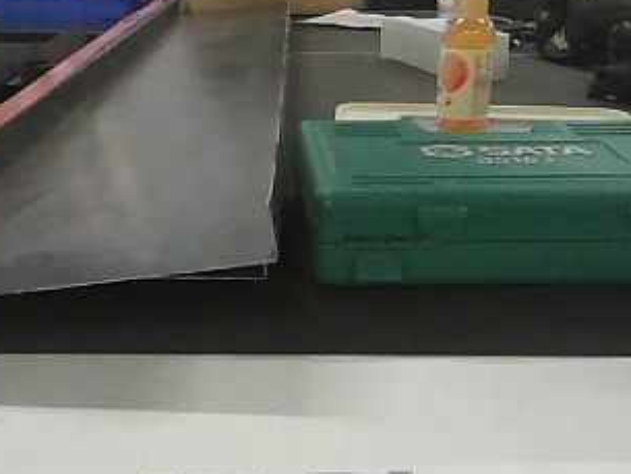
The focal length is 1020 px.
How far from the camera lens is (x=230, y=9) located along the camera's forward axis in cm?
258.5

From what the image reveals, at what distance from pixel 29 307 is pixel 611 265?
1.416 feet

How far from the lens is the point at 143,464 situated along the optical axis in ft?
1.902

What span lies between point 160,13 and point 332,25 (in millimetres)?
406

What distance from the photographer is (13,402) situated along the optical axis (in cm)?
64.7

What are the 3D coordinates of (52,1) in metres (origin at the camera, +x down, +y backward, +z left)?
(-0.663, -2.890, 0.739)

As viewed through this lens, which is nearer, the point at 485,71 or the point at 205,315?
the point at 205,315

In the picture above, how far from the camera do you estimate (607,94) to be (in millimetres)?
1517

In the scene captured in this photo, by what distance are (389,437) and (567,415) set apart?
0.120m

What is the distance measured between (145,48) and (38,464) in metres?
1.387

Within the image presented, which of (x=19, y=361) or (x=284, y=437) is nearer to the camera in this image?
(x=284, y=437)

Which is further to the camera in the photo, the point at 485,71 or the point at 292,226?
the point at 485,71

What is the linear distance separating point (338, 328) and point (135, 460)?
208 mm

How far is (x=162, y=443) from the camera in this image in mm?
601

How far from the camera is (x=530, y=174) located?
30.88 inches

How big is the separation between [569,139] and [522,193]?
174 mm

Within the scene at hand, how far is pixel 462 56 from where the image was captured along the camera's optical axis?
1182 mm

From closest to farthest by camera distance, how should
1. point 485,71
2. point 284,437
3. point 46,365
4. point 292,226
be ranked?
point 284,437 < point 46,365 < point 292,226 < point 485,71

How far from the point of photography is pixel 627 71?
1.483 meters

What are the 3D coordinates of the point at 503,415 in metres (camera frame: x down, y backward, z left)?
(0.113, -0.647, -0.120)

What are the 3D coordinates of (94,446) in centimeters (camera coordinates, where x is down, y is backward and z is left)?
(12.4, -59.6, 13.1)

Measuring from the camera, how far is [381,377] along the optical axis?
0.698 m

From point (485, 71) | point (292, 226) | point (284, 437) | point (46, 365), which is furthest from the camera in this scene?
point (485, 71)
